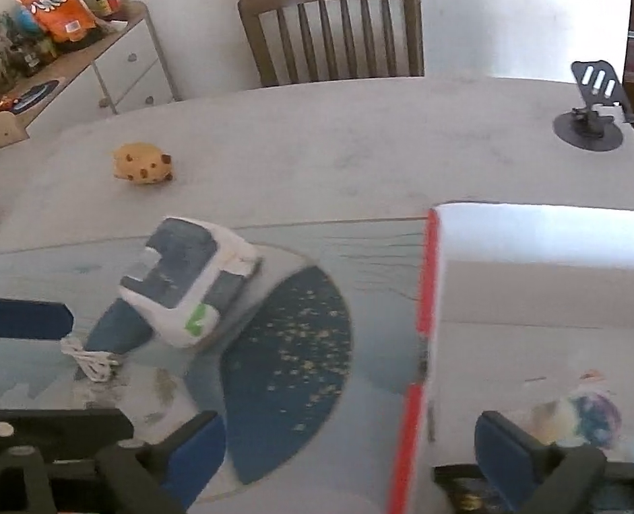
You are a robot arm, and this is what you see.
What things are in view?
Table, patterned mat, yellow spotted toy, white and grey item, white cord, open box with items inside, black stand, chair, cabinet, orange bag, gripper fingers.

Under 40 cm from the camera, the small colourful packet seen at x=586, y=409? Reply YES or NO.
YES

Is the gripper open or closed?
Open, with its fingers apart.

Who's farther from the camera here, pixel x=455, y=219 or the spot seen at x=364, y=147? Tell me briefly.
The spot seen at x=364, y=147 lies farther out.

Depth reading at the red shoebox seen at x=404, y=449? Tell me briefly.
The depth is 19 cm.

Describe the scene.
A robot gripper reaches over a pale table partly covered by a blue and grey patterned mat. On the table are a small yellow spotted toy, a white and grey item, a bundled white cord and an open box with red edges holding a few items. A wooden chair stands behind the table, and a white cabinet with things on top is at the upper left.

